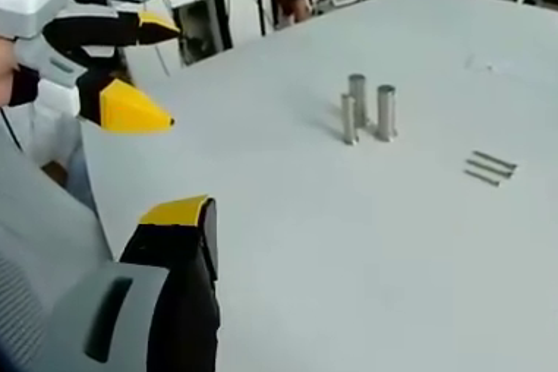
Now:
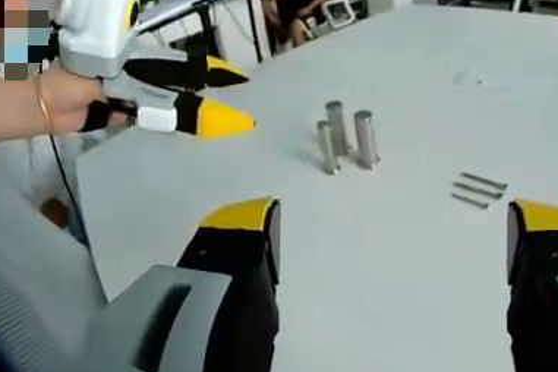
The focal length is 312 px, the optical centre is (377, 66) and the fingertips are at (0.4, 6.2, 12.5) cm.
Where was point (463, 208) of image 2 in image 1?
[476, 185]
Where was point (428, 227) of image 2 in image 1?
[443, 200]
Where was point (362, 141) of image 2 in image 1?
[382, 114]
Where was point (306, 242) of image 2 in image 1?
[327, 210]
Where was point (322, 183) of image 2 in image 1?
[341, 154]
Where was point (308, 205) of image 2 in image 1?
[325, 174]
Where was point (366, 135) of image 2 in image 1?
[387, 109]
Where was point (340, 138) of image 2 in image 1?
[360, 111]
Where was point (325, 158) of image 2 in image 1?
[345, 130]
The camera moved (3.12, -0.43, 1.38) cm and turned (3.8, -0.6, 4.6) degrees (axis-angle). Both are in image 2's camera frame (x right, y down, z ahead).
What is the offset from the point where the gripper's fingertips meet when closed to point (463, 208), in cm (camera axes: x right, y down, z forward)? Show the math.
Same point in image 1: (476, 185)
Lens distortion: significant, but it mostly cancels in the depth
Without the rotation = (476, 185) rotated by (-3.8, 0.6, -4.6) degrees = (493, 201)
Disparity in x = 493 − 463 = 30 px
Pixels from centre = 493 − 377 = 116 px
Depth = (focal length × move right − pixels from centre × move ahead) / disparity = (312 × 3.12 − 116 × 1.38) / 30 = (973.44 − 160.08) / 30 = 813.36 / 30 = 27.1 cm
Right of the camera ≈ 8.3 cm
Down from the camera ≈ 13.8 cm
Offset = (right, down, depth) − fingertips = (8.3, 13.8, 27.1) − (0.4, 6.2, 12.5) = (7.9, 7.6, 14.6) cm
Between the fingers? no
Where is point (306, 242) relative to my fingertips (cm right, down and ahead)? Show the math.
Same point in image 1: (327, 210)
Lens distortion: too large to triangulate
Estimated depth ≈ 24.1 cm
Right of the camera ≈ -6.3 cm
Down from the camera ≈ 15.7 cm
Offset = (right, down, depth) − fingertips = (-6.3, 15.7, 24.1) − (0.4, 6.2, 12.5) = (-6.7, 9.5, 11.6) cm
Between the fingers? no
